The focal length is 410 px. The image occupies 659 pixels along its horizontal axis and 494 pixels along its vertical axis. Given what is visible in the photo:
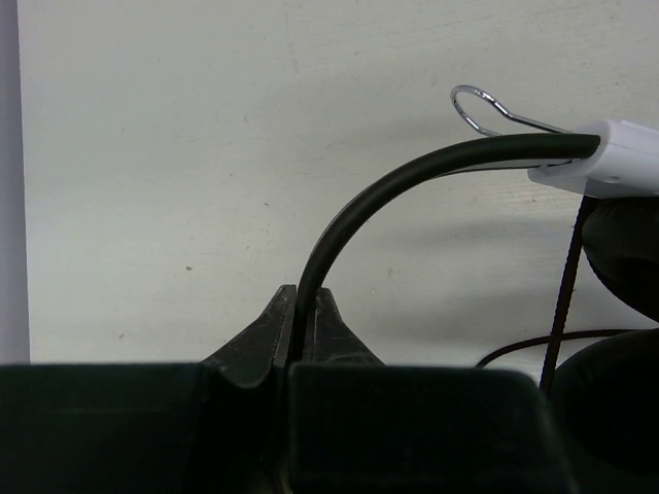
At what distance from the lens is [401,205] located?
1.045ft

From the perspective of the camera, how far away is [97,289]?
0.45 m

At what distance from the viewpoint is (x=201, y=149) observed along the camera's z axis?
39.0 centimetres

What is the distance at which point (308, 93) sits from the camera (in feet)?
1.14

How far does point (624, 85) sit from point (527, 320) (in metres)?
0.17

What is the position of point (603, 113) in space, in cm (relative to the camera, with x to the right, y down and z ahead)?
(18.8, -9.1, 26.6)

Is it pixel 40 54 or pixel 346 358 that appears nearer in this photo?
pixel 346 358

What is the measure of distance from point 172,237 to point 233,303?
0.10 meters

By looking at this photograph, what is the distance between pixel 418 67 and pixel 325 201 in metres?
0.13

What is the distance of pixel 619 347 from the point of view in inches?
6.79

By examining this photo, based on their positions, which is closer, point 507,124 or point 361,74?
point 507,124

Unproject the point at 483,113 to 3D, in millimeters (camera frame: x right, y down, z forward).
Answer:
(118, -101, 294)

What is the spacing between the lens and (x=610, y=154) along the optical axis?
11.8 cm

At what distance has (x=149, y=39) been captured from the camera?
41.1cm

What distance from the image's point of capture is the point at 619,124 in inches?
4.71

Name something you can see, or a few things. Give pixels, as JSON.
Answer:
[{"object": "band", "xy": [412, 170]}]

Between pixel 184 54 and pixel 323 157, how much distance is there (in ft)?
0.61

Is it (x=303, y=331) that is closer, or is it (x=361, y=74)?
(x=303, y=331)
